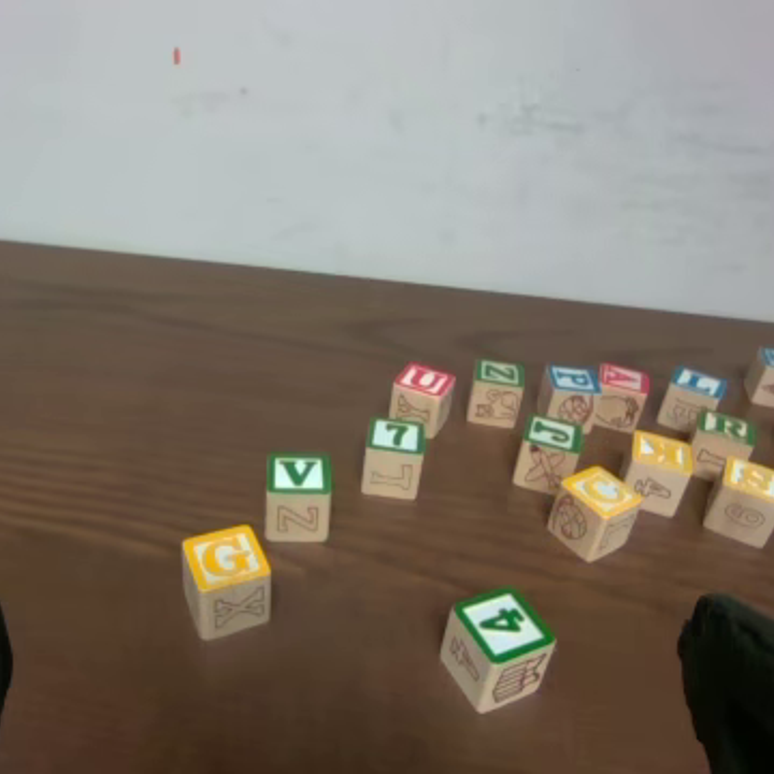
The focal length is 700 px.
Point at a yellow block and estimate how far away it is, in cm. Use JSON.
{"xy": [228, 560], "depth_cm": 28.7}
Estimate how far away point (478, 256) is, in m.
0.608
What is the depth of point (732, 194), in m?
0.560
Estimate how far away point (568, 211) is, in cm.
57.9
